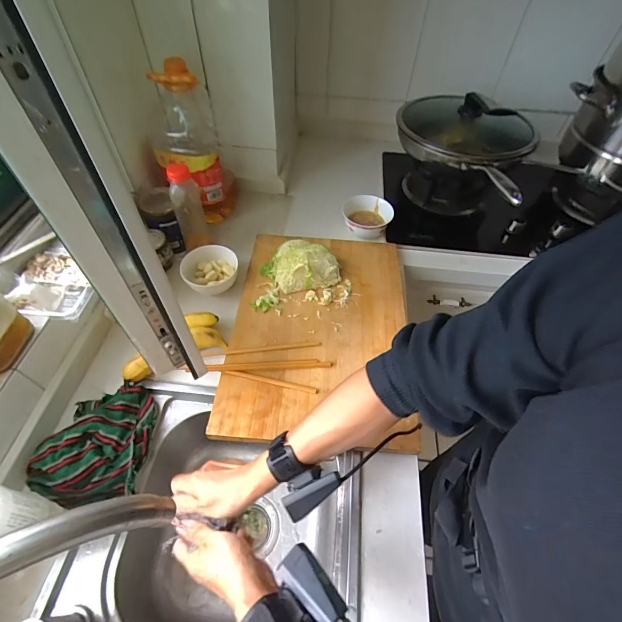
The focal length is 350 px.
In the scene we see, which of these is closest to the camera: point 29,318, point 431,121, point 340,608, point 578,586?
point 578,586

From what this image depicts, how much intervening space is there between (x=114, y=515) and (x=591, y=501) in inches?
11.67

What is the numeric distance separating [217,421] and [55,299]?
0.33 meters

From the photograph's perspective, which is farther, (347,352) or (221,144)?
(221,144)

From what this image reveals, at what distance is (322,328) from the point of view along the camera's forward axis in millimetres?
679

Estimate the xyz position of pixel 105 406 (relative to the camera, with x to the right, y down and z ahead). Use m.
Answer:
(-0.325, 0.152, 0.558)

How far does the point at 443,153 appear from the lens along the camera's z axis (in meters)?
0.79

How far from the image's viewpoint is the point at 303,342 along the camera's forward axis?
2.157 ft

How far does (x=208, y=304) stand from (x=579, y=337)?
666 mm

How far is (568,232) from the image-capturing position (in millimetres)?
860

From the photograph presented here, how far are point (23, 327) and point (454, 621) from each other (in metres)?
0.69

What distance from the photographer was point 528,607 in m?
0.19

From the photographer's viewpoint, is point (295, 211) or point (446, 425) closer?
point (446, 425)

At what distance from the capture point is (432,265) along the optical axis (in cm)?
83.4

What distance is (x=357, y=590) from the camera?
46.6cm

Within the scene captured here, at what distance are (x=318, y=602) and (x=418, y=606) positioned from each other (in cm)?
21.9

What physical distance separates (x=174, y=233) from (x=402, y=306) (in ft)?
1.74

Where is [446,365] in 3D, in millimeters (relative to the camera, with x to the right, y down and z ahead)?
(112, 45, 292)

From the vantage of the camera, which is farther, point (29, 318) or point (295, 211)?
point (295, 211)

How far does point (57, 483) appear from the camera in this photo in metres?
0.50

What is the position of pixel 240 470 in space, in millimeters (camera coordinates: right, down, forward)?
(-85, 193, 427)

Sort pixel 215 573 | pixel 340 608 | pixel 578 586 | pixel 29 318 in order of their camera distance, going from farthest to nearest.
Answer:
pixel 29 318 > pixel 215 573 > pixel 340 608 > pixel 578 586

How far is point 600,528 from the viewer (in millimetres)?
168
